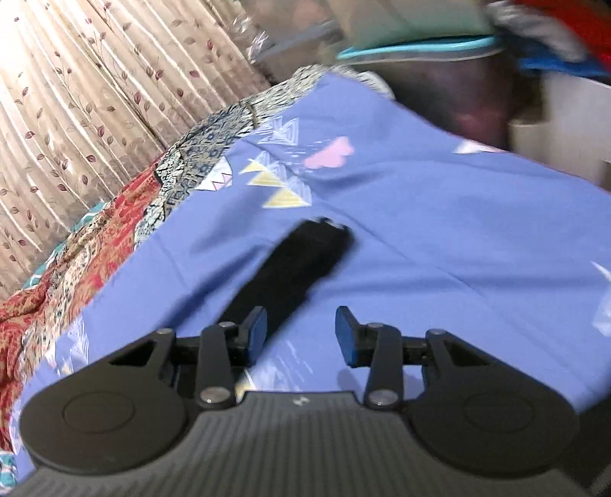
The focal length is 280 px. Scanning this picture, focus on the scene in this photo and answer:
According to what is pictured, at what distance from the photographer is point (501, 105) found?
321mm

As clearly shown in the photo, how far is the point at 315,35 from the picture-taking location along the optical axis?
0.576 m

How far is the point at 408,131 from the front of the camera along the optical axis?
0.405 m

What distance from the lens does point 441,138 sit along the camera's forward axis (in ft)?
1.244

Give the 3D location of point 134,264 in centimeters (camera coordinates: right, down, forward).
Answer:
(-30.1, 3.7, 46.4)

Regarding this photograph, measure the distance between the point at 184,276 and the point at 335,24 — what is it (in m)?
0.607

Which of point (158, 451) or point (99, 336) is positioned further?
point (99, 336)

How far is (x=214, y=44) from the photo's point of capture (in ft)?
2.963

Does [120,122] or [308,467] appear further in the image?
[120,122]

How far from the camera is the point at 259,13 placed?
767 millimetres

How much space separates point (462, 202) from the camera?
0.284 metres

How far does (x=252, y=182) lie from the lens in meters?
0.458

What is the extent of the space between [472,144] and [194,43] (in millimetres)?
1069

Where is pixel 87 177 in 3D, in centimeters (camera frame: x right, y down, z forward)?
(-87.9, -28.1, 92.7)

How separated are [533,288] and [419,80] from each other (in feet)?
1.275

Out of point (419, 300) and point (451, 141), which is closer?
point (419, 300)

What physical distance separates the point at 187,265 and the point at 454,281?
0.378m
